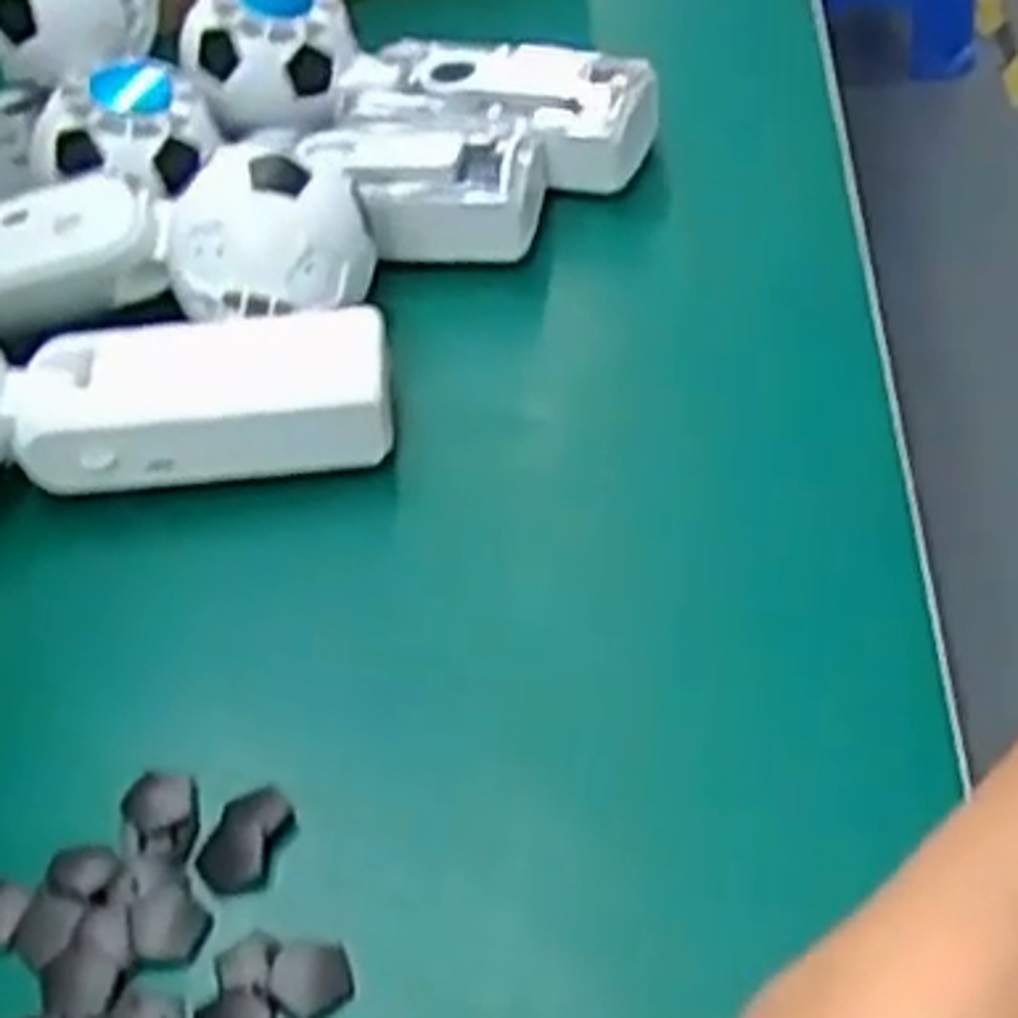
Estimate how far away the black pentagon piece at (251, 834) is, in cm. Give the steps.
Edges: (273, 787), (218, 896)
Real size ≈ 2.9 cm
Size in pixels = sqrt((273 - 218)^2 + (896 - 787)^2) = 122 px
Focal length ≈ 1550 px
Depth = focal length * real size / size in pixels = 1550 * 2.9 / 122 = 36.8 cm
